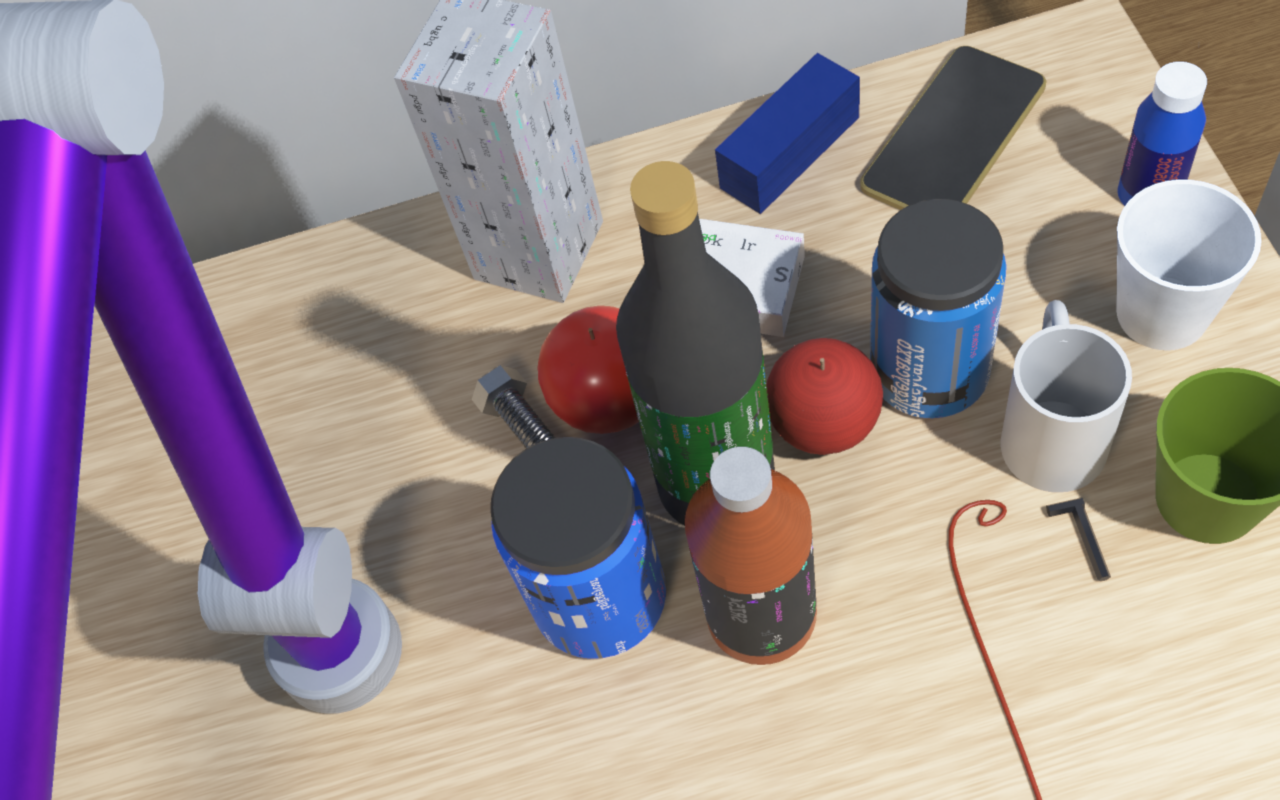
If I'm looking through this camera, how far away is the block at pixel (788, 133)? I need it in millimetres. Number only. 1005
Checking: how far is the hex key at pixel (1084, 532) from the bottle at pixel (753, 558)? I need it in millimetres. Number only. 244
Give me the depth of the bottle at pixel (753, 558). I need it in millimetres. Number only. 745
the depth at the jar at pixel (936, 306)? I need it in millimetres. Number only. 819
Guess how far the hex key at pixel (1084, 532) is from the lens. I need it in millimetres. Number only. 872
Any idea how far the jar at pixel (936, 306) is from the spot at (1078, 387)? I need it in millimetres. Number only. 138
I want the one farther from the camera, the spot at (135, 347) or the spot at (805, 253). spot at (805, 253)
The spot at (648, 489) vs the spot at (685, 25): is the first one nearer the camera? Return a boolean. True
